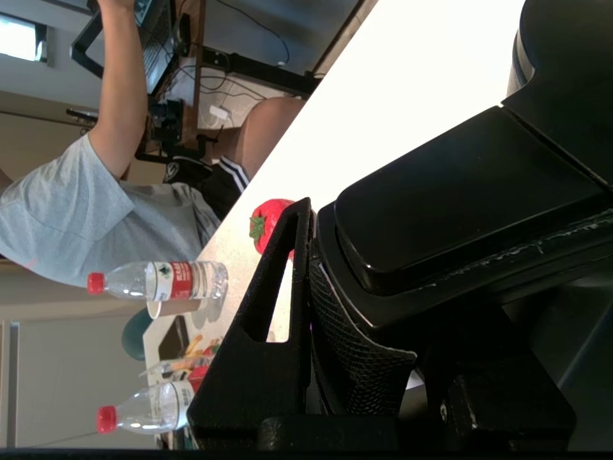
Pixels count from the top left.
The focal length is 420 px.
Question: Which is further into the scene, point (107, 236) or point (379, 264)? Answer in a sentence.
Answer: Point (107, 236) sits farther back.

Question: Along the viewing direction, how far away is point (152, 198) in centimetres? Tell me briefly.
Answer: 107 cm, roughly.

Question: Is it point (458, 280) or point (20, 286) that's closer to the camera? Answer in a sentence.
Answer: Pretty sure it's point (458, 280).

Question: Which sits further from the lens, point (243, 71) or point (188, 131)? Answer in a sentence.
Answer: Point (243, 71) sits farther back.

